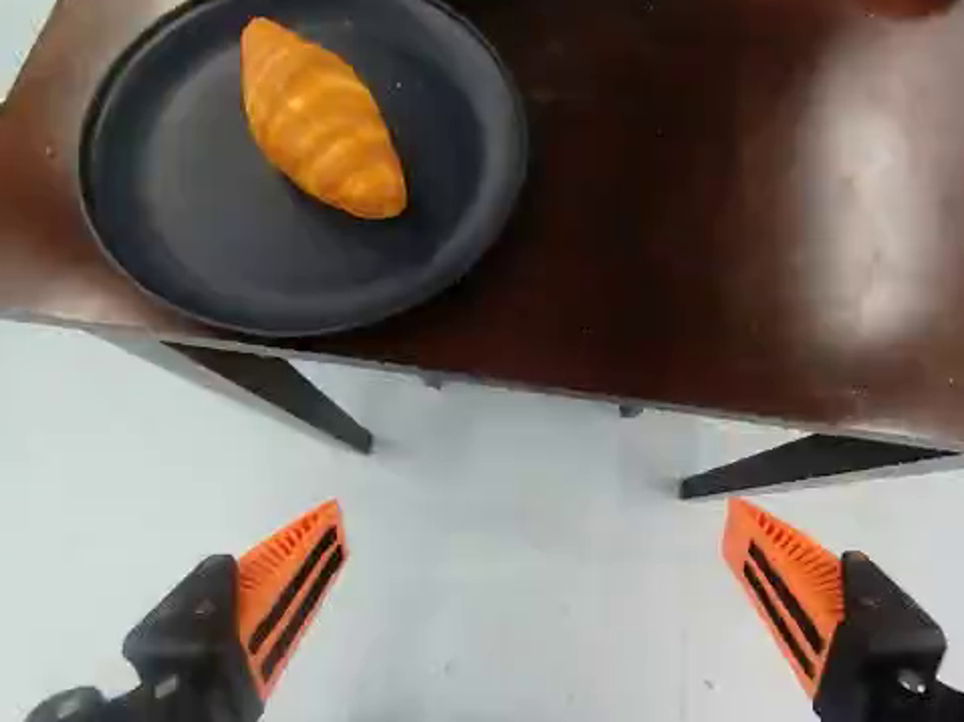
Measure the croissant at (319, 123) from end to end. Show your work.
Real size ≈ 12.4 cm
Endpoints: (242, 46), (404, 209)
Apparent size = √((404 - 242)² + (209 - 46)²) = 230 px
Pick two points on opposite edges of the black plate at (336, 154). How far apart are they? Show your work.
Real size ≈ 24.7 cm
Endpoints: (81, 154), (525, 154)
Apparent size = 525 - 81 = 444 px
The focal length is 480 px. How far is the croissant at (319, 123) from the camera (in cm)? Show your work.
Distance from the camera = focal length · real size / apparent size = 480 · 12.4 / 230 = 25.9 cm
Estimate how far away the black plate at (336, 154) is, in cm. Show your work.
Distance from the camera = focal length · real size / apparent size = 480 · 24.7 / 444 = 26.7 cm
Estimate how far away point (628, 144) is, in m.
0.31
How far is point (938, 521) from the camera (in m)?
0.98
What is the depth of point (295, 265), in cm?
26.6
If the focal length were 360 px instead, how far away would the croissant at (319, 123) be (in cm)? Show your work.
Distance from the camera = focal length · real size / apparent size = 360 · 12.4 / 230 = 19.4 cm
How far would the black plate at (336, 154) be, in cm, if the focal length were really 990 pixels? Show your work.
Distance from the camera = focal length · real size / apparent size = 990 · 24.7 / 444 = 55.1 cm
